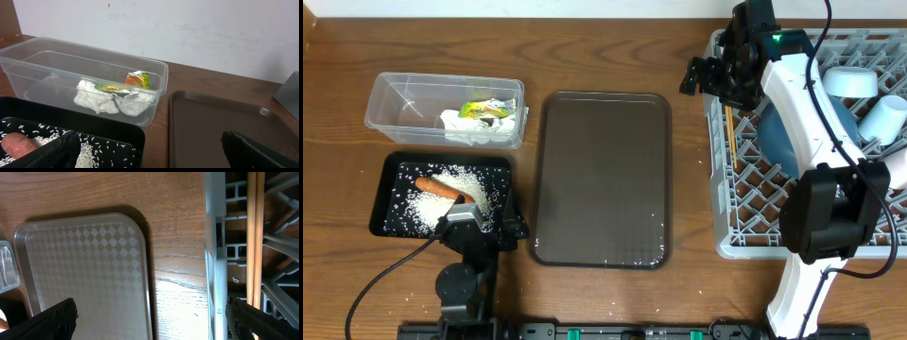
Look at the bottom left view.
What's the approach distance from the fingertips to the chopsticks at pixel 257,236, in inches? 3.0 in
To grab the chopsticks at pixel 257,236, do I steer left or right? right
